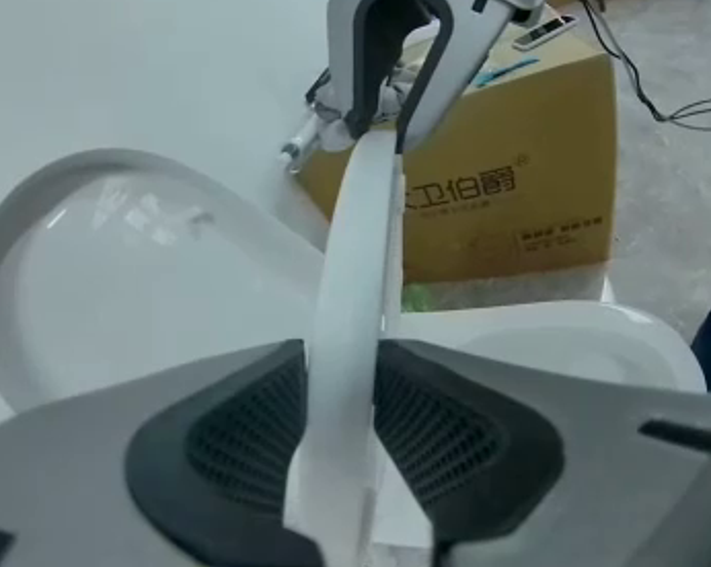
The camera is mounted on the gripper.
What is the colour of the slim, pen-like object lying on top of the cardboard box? The slim, pen-like object is blue.
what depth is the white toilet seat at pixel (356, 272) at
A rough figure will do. Maybe 11 cm.
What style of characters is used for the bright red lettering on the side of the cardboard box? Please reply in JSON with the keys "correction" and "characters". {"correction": "The lettering on the side of the box is dark, not bright red.", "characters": "Chinese"}
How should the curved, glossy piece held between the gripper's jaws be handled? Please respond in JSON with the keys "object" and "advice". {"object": "curved, glossy piece held in the gripper", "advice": "Maintain a firm but gentle grip on both faces and move it slowly, so that the smooth surface neither slips nor strikes the objects nearby."}
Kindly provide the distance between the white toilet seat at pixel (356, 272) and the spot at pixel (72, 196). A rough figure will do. About 34 cm.
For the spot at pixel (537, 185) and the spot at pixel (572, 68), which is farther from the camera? The spot at pixel (537, 185) is the more distant one.
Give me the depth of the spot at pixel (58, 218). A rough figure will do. 24 cm, roughly.
